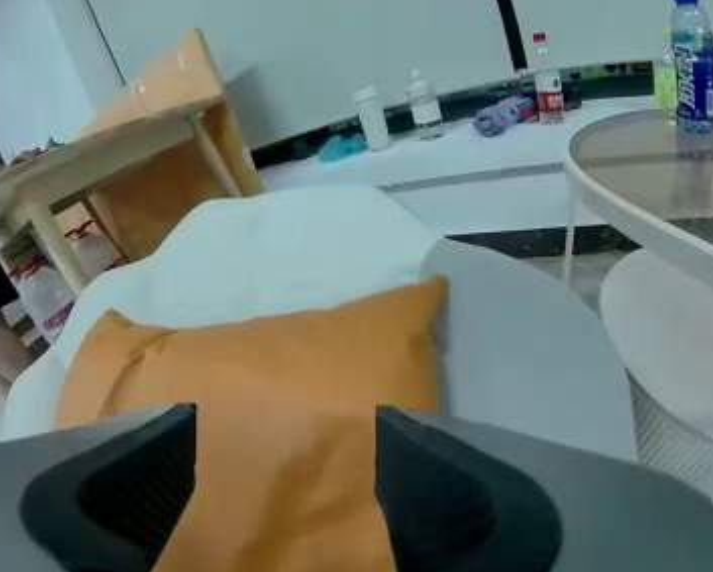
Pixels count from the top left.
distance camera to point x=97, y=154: 0.53 metres
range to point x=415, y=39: 0.79 metres
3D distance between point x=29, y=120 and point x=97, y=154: 1.96 metres
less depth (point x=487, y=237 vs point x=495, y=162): point x=495, y=162
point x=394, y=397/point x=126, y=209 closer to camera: point x=394, y=397
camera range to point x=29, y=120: 1.16 metres
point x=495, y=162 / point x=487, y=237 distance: 0.23 metres
